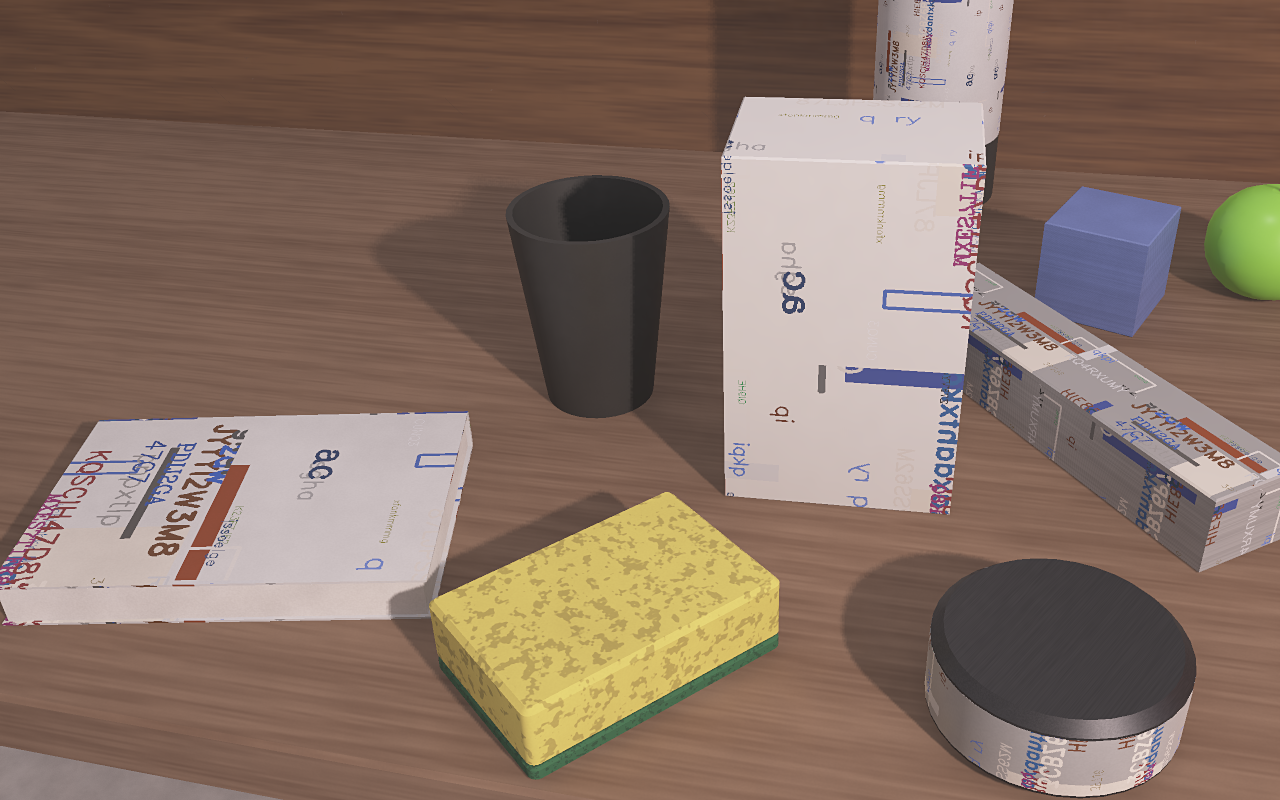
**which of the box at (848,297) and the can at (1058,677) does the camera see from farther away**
the box

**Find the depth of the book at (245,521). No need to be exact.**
53 cm

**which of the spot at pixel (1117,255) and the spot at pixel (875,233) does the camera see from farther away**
the spot at pixel (1117,255)

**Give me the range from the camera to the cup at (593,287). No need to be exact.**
57 cm

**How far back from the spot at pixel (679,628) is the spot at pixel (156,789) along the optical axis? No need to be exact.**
107 cm

